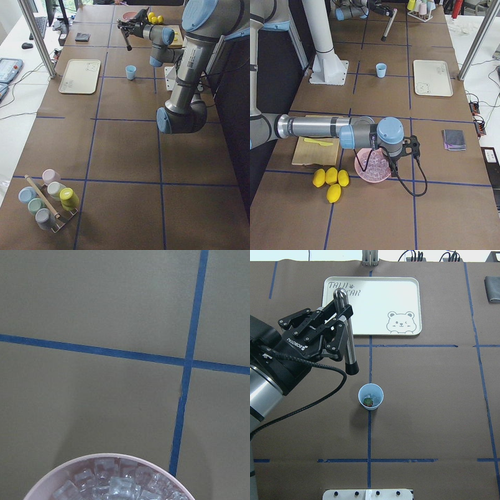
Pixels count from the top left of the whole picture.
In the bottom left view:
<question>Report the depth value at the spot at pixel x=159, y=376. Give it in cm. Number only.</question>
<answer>37.3</answer>
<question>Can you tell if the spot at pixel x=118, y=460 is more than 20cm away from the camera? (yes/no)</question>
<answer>yes</answer>
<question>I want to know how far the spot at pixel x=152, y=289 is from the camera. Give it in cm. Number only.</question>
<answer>38.7</answer>
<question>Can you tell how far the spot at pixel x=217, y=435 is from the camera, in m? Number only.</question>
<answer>0.353</answer>
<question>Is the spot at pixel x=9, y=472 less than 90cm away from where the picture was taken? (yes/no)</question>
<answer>yes</answer>
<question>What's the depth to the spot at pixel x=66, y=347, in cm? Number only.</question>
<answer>39.9</answer>
